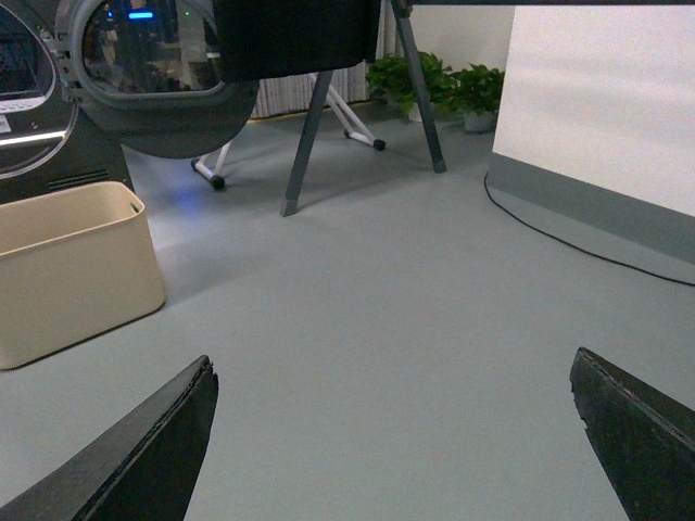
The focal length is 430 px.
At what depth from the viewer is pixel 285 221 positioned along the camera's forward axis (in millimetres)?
1321

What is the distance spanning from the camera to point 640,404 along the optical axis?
0.256 ft

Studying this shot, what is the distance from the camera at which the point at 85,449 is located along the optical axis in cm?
6.9

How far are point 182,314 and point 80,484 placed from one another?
95.4 cm

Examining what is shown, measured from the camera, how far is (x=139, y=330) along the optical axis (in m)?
0.914

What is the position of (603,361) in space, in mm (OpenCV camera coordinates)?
(55, 21, 92)

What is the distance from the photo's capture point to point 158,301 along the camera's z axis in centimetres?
97.3

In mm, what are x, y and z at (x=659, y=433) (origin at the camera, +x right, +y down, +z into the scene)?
(54, 29, 74)

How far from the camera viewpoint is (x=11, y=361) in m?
0.830

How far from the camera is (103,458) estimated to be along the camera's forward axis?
68mm

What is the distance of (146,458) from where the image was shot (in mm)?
71

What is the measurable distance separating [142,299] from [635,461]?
1004 millimetres

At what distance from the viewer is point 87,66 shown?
1097 mm

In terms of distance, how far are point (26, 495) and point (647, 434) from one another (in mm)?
101

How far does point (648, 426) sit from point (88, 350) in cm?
99.2

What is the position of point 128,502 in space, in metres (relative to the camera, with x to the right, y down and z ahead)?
(-0.034, 0.037, 0.067)

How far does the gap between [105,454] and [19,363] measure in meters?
0.992
